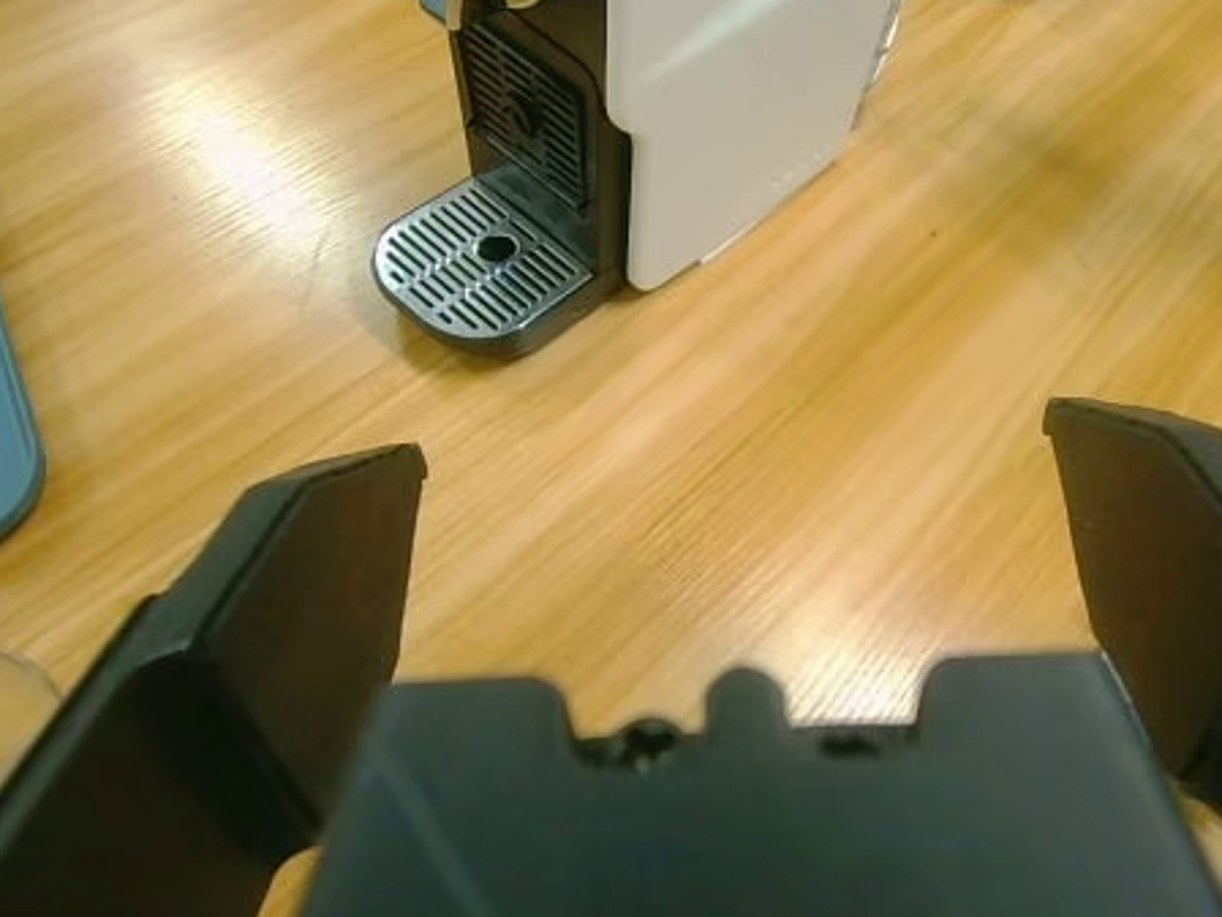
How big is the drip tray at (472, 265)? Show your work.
Real size ≈ 8.6 cm
Edges: (402, 215), (545, 320)
Apparent size = √((545 − 402)² + (320 − 215)²) = 177 px
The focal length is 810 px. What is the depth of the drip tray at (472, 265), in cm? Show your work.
Distance from the camera = focal length × real size / apparent size = 810 × 8.6 / 177 = 39.4 cm
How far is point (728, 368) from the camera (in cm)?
39.7
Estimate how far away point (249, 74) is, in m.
0.437
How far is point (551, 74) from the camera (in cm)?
30.6
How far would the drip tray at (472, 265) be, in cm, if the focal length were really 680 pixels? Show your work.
Distance from the camera = focal length × real size / apparent size = 680 × 8.6 / 177 = 33.0 cm
